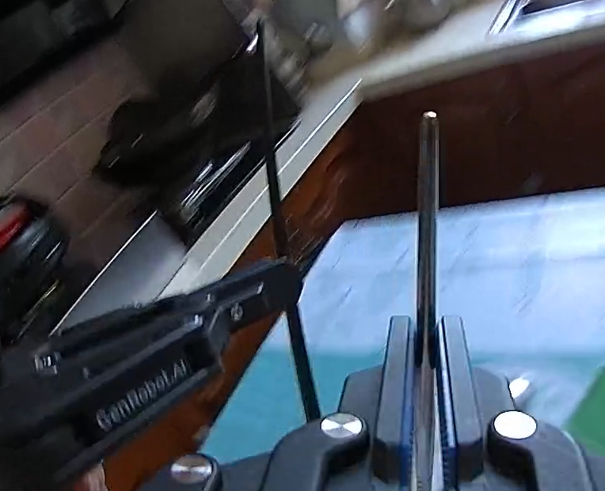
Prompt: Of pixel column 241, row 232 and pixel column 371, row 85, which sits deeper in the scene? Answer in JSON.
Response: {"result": "pixel column 371, row 85"}

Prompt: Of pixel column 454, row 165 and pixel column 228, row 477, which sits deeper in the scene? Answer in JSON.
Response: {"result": "pixel column 454, row 165"}

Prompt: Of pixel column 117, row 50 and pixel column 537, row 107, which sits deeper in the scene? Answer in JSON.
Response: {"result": "pixel column 117, row 50"}

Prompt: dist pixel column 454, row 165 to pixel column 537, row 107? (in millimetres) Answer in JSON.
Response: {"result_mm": 244}

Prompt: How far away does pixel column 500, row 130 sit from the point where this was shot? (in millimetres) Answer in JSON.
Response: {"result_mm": 944}

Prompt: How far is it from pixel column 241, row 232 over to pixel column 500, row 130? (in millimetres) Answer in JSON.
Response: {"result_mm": 588}

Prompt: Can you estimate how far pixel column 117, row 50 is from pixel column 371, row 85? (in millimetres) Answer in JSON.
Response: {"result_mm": 706}

